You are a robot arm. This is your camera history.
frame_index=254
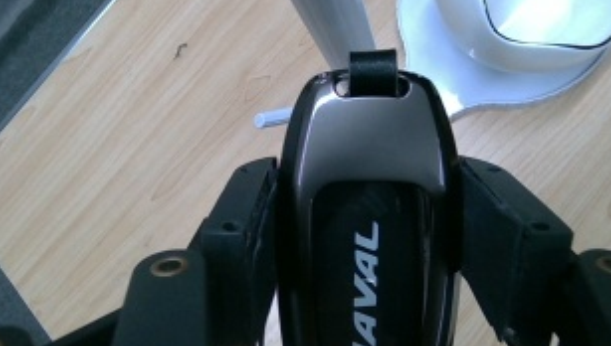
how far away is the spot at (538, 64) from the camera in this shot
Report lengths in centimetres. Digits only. 26.7
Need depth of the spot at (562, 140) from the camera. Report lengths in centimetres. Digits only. 31.9
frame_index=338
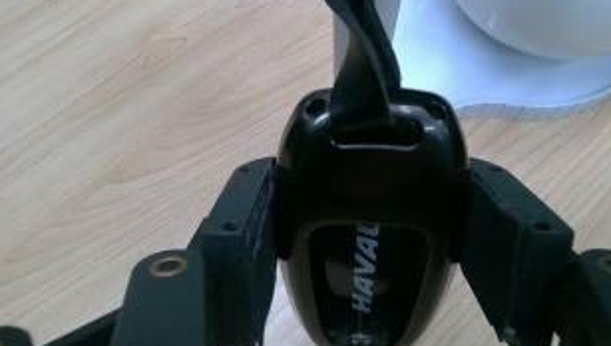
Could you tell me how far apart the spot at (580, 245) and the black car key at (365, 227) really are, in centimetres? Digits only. 17.5
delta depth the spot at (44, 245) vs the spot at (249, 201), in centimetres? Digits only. 14.2
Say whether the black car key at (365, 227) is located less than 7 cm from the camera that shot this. no
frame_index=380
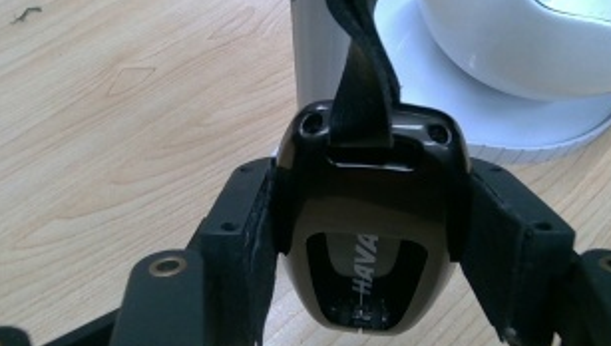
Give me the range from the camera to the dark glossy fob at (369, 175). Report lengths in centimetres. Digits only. 8.8
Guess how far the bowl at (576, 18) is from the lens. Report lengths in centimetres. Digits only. 15.3
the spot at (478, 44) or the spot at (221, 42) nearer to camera spot at (478, 44)
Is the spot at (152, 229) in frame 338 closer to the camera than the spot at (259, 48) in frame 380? yes
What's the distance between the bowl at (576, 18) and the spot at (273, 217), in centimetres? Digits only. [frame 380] 13.8
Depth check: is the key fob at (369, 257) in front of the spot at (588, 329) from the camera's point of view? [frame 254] no
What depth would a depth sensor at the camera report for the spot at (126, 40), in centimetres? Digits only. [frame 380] 26.6
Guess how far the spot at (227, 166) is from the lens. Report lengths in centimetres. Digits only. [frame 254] 38.5
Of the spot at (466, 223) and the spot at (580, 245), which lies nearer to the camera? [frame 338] spot at (466, 223)
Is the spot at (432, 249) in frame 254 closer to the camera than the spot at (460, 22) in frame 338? yes
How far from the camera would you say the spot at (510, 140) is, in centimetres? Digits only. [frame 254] 32.9
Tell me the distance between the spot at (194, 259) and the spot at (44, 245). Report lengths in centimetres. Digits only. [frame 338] 19.6
